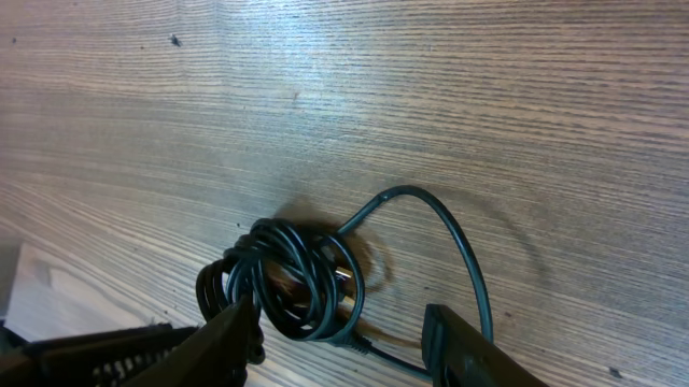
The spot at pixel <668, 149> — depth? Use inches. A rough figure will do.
That's 6 inches.
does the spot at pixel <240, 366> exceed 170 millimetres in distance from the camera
no
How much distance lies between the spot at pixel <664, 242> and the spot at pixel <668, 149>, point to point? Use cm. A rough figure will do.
About 4 centimetres.
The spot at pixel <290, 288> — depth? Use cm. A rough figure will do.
Depth: 26 centimetres.
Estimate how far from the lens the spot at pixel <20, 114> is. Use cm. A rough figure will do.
Depth: 39 centimetres.
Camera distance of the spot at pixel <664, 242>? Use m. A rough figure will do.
Estimated at 0.16 metres.
